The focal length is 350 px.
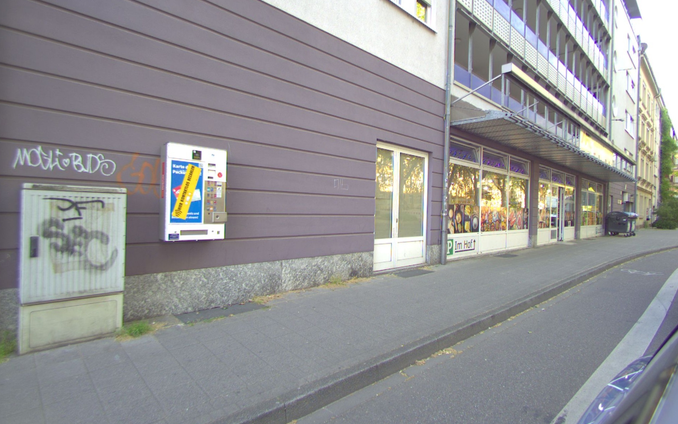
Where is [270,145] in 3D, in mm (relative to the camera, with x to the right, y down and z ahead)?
(-963, -902, 4949)

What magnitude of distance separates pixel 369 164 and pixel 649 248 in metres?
14.1

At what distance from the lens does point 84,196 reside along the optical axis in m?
3.20

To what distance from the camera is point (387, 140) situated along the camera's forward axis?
270 inches

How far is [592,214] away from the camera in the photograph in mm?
19218

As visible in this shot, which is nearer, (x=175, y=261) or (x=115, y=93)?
(x=115, y=93)

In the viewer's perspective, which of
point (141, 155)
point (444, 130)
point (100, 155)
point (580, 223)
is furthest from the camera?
point (580, 223)

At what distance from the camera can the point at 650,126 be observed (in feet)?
116

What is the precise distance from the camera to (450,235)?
8.72 metres

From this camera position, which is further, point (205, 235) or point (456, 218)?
point (456, 218)

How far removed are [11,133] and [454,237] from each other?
8.24m

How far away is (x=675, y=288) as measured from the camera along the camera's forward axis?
7.19 m

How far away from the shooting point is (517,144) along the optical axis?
11.0 metres

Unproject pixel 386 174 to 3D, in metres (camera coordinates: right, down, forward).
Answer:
(0.92, -0.72, 7.01)

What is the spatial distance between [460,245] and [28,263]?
27.4ft

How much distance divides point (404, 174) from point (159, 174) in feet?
16.0

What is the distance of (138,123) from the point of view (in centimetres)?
378

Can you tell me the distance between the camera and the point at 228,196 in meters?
4.53

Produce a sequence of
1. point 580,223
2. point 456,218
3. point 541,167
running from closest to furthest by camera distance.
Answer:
point 456,218 → point 541,167 → point 580,223

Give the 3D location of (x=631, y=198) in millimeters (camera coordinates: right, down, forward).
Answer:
(22450, -1045, 27575)

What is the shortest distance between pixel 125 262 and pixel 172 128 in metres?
1.51

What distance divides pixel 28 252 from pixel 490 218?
10161 mm

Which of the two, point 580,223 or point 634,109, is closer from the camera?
point 580,223
